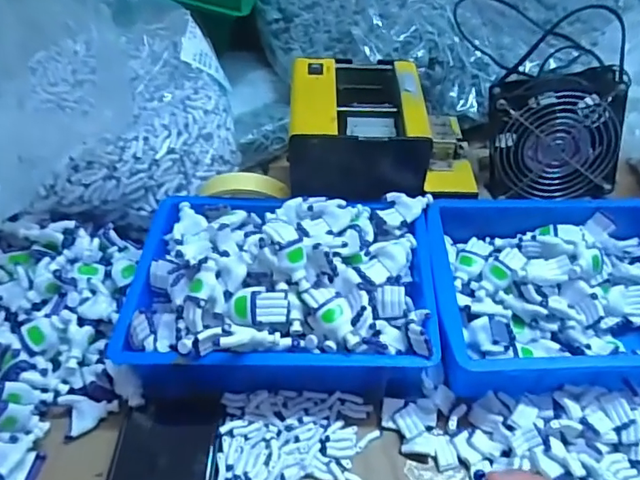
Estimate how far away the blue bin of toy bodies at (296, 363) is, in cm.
41.3
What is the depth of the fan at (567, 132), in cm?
50.0
